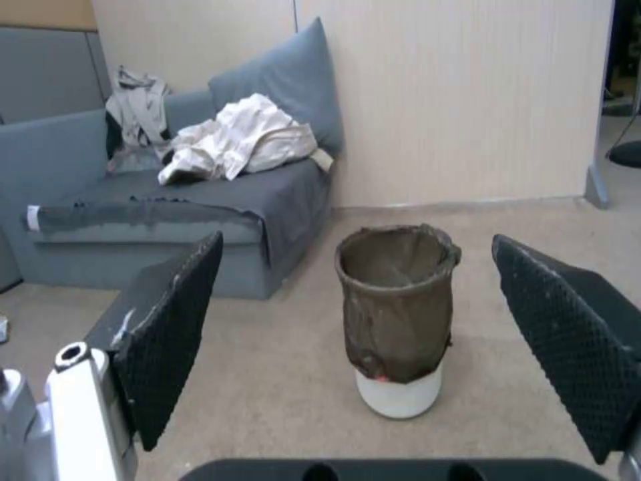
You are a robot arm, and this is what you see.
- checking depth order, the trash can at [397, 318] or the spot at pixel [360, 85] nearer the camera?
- the trash can at [397, 318]
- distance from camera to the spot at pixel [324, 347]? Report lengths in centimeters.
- 89.4 cm
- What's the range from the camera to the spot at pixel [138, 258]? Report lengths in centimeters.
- 126.8 cm
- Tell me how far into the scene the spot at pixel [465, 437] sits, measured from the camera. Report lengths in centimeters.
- 62.4 cm
